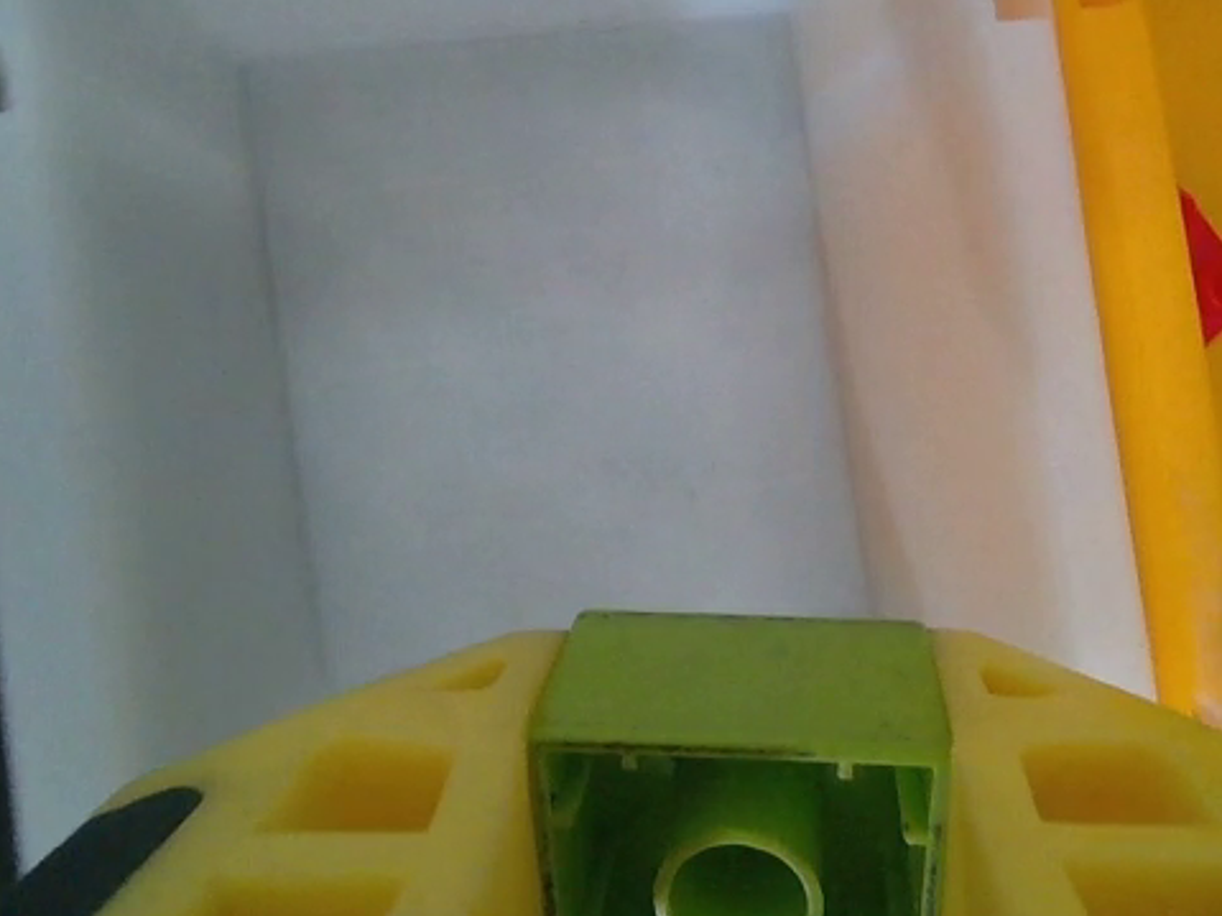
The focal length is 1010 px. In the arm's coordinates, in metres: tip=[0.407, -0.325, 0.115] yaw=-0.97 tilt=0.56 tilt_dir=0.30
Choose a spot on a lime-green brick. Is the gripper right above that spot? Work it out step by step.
Lime-green brick: at (743, 725)
Spot straight below the gripper: (738, 694)
Error right in the image ≈ -0.003 m
Error up in the image ≈ 0.004 m
Image right, in the arm's axes = (cos(yaw), sin(yaw)) = (cos(-0.97), sin(-0.97)) = (0.565, -0.825)
Image up, in the arm's axes = (-sin(yaw), cos(yaw)) = (0.825, 0.565)
Move = error right × image right + error up × image up = -0.003 × (0.565, -0.825) + 0.004 × (0.825, 0.565) = (0.002, 0.005) m
Goal = tip + move = (0.407, -0.325) + (0.002, 0.005) = (0.409, -0.320) m
Length of the move = √(0.002² + 0.005²) = 0.005 m
Lined up (within 0.02 m)? 0.005 < 0.02, so yes
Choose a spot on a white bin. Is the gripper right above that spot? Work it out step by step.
White bin: at (139, 343)
Spot straight below the gripper: (738, 694)
Error right in the image ≈ -0.064 m
Error up in the image ≈ 0.034 m
Image right, in the arm's axes = (cos(yaw), sin(yaw)) = (cos(-0.97), sin(-0.97)) = (0.565, -0.825)
Image up, in the arm's axes = (-sin(yaw), cos(yaw)) = (0.825, 0.565)
Move = error right × image right + error up × image up = -0.064 × (0.565, -0.825) + 0.034 × (0.825, 0.565) = (-0.008, 0.072) m
Goal = tip + move = (0.407, -0.325) + (-0.008, 0.072) = (0.399, -0.253) m
Length of the move = √((-0.008)² + 0.072²) = 0.072 m
Lined up (within 0.02 m)? 0.072 ≥ 0.02, so no
